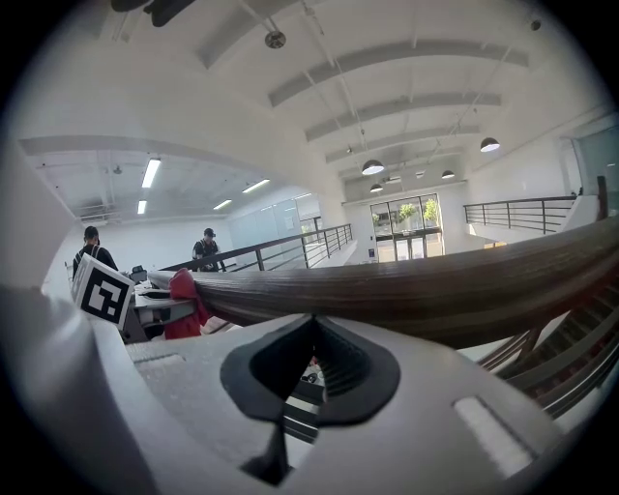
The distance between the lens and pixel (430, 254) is 6.26 m.
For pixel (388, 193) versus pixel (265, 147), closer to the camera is pixel (265, 147).
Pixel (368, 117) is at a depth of 2.76 m.
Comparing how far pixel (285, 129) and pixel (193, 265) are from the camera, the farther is pixel (285, 129).
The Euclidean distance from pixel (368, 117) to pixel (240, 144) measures 3.06 m.
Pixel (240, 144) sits 1.60 m from the camera.
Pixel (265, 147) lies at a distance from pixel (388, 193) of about 5.94 m.
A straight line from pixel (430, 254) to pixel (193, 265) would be 8.77 m long.
